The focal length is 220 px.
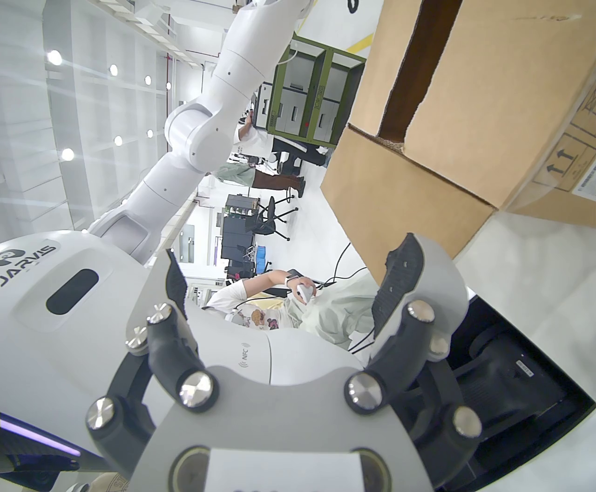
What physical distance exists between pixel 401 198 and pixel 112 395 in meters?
0.258

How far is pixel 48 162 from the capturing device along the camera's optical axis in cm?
346.9

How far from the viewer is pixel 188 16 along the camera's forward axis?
4440 millimetres

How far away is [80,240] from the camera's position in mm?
284

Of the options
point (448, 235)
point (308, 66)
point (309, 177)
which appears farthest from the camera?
point (309, 177)

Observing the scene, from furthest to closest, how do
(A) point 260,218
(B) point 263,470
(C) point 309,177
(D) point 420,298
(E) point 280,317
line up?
(A) point 260,218, (C) point 309,177, (E) point 280,317, (D) point 420,298, (B) point 263,470

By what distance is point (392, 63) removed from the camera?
24.9 centimetres

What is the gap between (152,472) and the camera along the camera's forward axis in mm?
43

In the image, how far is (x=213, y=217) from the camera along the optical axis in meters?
5.650

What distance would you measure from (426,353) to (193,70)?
7.920 meters

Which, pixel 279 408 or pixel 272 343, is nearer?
pixel 279 408

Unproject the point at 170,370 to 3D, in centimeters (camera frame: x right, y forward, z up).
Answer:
(-3.5, 6.3, -3.9)

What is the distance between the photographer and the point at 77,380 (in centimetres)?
19.4

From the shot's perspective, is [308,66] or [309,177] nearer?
[308,66]

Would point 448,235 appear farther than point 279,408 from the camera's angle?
Yes

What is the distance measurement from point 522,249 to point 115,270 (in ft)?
1.719

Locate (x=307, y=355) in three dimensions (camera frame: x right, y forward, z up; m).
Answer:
(0.026, 0.339, -0.180)

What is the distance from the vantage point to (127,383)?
68 millimetres

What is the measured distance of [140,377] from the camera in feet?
0.237

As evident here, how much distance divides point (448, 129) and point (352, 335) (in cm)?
81.7

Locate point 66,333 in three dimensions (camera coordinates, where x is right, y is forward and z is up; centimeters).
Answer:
(-22.5, 20.9, -9.6)

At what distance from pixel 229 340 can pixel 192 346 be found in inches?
10.86
